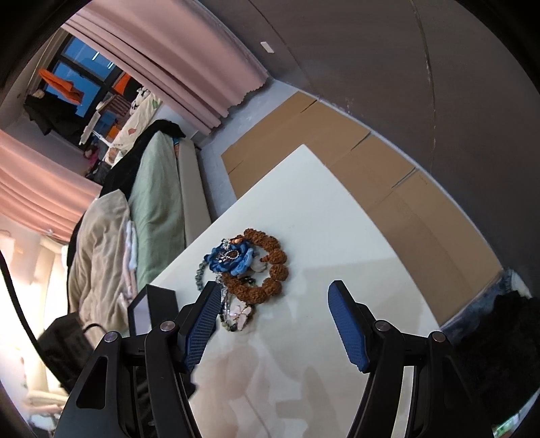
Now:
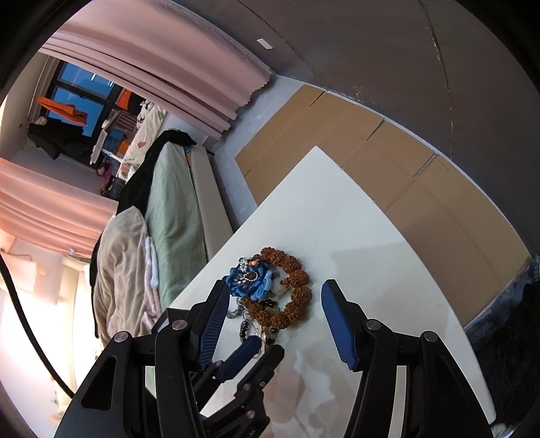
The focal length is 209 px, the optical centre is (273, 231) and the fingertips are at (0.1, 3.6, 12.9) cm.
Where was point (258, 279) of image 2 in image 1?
[239, 256]
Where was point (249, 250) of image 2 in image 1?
[231, 232]
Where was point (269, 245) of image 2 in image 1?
[251, 227]
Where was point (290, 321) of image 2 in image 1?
[267, 295]
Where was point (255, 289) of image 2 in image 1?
[236, 265]
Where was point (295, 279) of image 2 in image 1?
[274, 256]
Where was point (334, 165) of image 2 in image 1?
[320, 163]
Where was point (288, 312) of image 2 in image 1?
[265, 286]
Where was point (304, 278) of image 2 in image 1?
[282, 256]
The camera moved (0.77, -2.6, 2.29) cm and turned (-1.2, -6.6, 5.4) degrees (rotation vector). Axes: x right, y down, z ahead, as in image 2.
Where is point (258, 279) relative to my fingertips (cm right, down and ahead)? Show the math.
In image 1: (239, 256)
Lens distortion: small
With the camera's turn undone = (239, 256) rotated by (1.2, 6.6, -5.4) degrees = (266, 253)
Parallax in y = 253 − 279 = -26 px
Pixels from centre = 253 − 231 = 22 px
Depth = (focal length × move down − pixels from centre × move ahead) ÷ parallax = (209 × (-2.6) − 22 × 2.29) ÷ (-26) = (-543.4 − 50.38) ÷ (-26) = -593.78 ÷ (-26) = 22.8 cm
Right of the camera = (x − centre x) × depth ÷ focal length = (258 − 273) × 22.8 ÷ 209 = -1.6 cm
Down from the camera = (y − centre y) × depth ÷ focal length = (279 − 231) × 22.8 ÷ 209 = 5.2 cm
Offset = (right, down, depth) − fingertips = (-1.6, 5.2, 22.8) − (0.1, 3.6, 12.9) = (-1.7, 1.6, 9.9) cm
Would closing now pinch that exact spot? no
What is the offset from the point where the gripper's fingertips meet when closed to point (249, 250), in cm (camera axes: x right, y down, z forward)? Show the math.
In image 1: (231, 232)
Lens distortion: small
With the camera's turn undone = (231, 232) rotated by (1.2, 6.6, -5.4) degrees = (256, 230)
Parallax in y = 230 − 250 = -20 px
Pixels from centre = 230 − 231 = -1 px
Depth = (focal length × move down − pixels from centre × move ahead) ÷ parallax = (209 × (-2.6) − (-1) × 2.29) ÷ (-20) = (-543.4 − (-2.29)) ÷ (-20) = -541.11 ÷ (-20) = 27.1 cm
Right of the camera = (x − centre x) × depth ÷ focal length = (249 − 273) × 27.1 ÷ 209 = -3.1 cm
Down from the camera = (y − centre y) × depth ÷ focal length = (250 − 231) × 27.1 ÷ 209 = 2.5 cm
Offset = (right, down, depth) − fingertips = (-3.1, 2.5, 27.1) − (0.1, 3.6, 12.9) = (-3.2, -1.1, 14.2) cm
Would closing now pinch that exact spot? no
